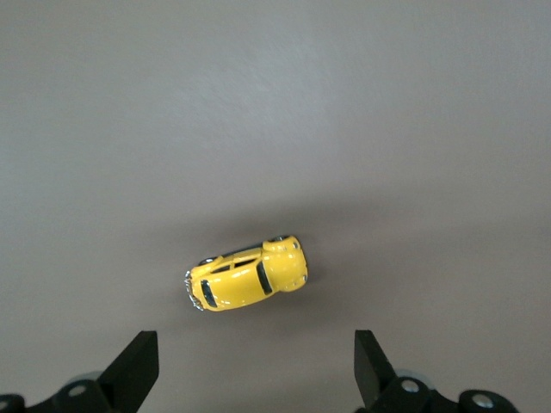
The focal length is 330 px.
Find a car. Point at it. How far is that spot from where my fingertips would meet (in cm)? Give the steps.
Where the fingertips would meet: at (257, 336), depth ≈ 16.4 cm
Car: at (249, 278), depth ≈ 27.8 cm
Ahead = object depth - fingertip depth = 27.8 - 16.4 = 11.4 cm
Right of the fingertips ≈ -1.4 cm
Down from the fingertips ≈ -0.6 cm
Distance = sqrt(ahead^2 + right^2 + down^2) = sqrt(11.4^2 + (-1.4)^2 + (-0.6)^2) = 11.5 cm
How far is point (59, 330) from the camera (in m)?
0.319
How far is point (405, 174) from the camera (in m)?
0.296
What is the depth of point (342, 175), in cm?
29.5
